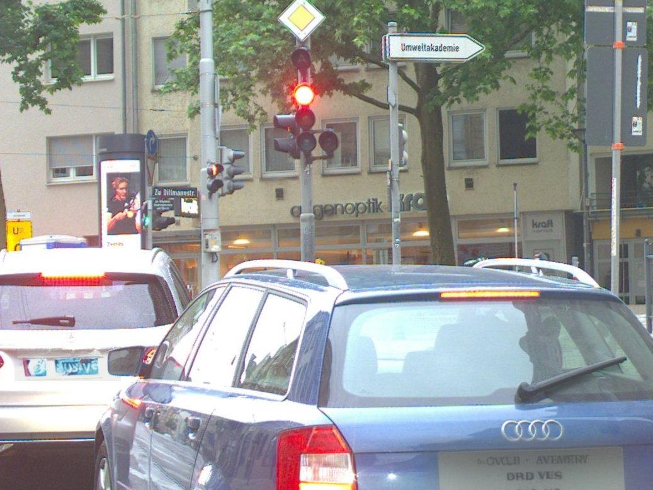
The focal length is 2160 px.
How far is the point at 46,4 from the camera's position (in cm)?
5373

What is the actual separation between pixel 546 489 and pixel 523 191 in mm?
52306

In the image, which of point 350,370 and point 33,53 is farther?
point 33,53

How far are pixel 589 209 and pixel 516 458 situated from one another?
172 feet

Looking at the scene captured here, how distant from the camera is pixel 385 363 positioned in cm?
672

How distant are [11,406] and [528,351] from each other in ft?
20.3

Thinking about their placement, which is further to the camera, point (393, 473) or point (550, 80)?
point (550, 80)

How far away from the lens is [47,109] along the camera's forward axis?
66.2 meters

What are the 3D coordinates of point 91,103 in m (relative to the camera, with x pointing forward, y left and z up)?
(65.53, 7.08, 4.24)

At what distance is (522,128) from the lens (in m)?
64.6

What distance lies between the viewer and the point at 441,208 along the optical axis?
5964 cm

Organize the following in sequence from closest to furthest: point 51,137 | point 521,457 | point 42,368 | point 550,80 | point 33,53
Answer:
point 521,457, point 42,368, point 33,53, point 550,80, point 51,137

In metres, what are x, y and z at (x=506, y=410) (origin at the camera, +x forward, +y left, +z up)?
(6.74, -0.56, -0.52)

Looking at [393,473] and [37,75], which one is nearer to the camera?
[393,473]

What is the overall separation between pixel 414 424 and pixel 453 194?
148ft

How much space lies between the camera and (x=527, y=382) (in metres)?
6.98

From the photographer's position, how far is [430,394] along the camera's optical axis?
6704 millimetres

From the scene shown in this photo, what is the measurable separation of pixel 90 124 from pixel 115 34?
9.21 feet

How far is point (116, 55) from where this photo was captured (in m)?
65.5

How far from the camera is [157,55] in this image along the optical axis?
64623mm

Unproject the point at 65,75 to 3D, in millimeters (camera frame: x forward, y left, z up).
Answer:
(65993, 7940, 5095)

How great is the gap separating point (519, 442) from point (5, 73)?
50.0 m

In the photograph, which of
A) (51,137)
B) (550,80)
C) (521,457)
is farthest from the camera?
(51,137)
